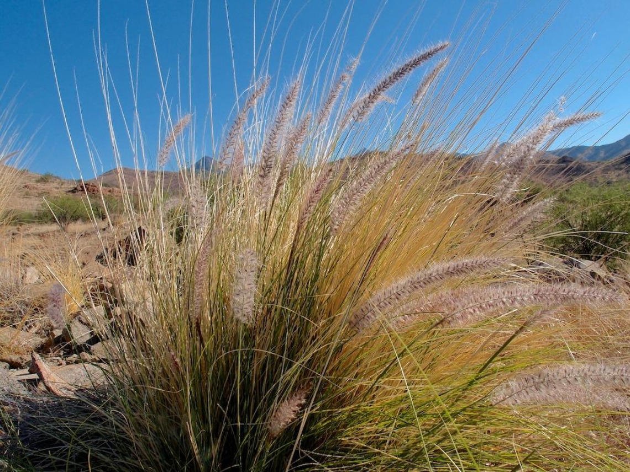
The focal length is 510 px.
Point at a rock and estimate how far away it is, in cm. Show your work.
Position in the image: (81, 374)
Edges: (52, 371), (104, 376)
Apparent span = sqrt((104 - 52)^2 + (376 - 371)^2) = 52 px
Real span: about 23.1 cm
Distance from the camera = focal length * real span / apparent span = 510 * 23.1 / 52 = 226.6 cm
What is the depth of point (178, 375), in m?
1.45
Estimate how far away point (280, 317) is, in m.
1.47
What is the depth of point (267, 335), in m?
1.43
